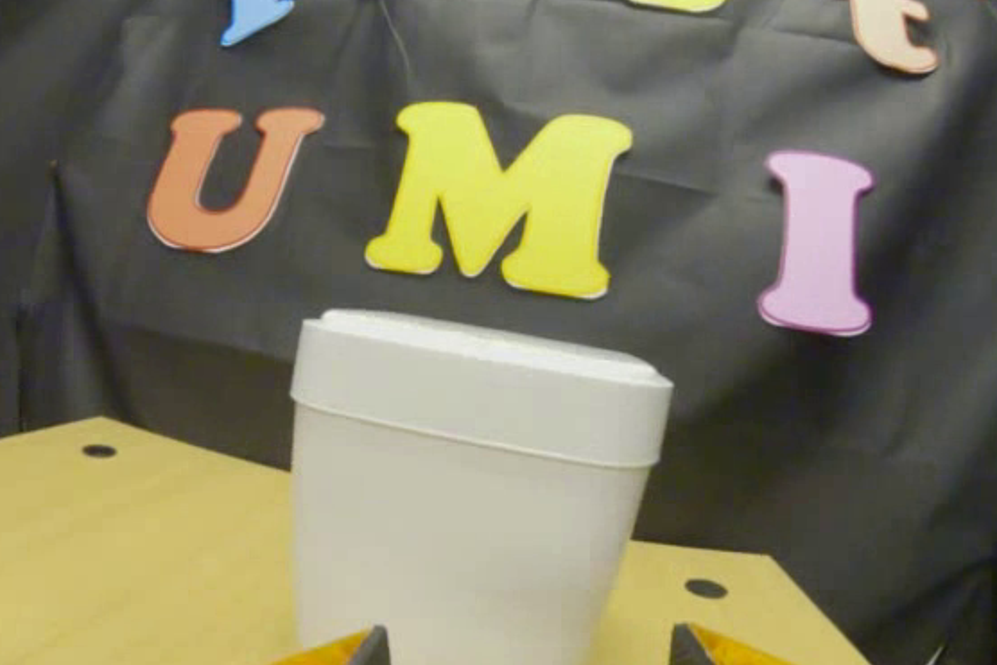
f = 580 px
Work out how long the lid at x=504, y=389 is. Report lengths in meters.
0.191 m
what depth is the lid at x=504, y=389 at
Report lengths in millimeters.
270 mm
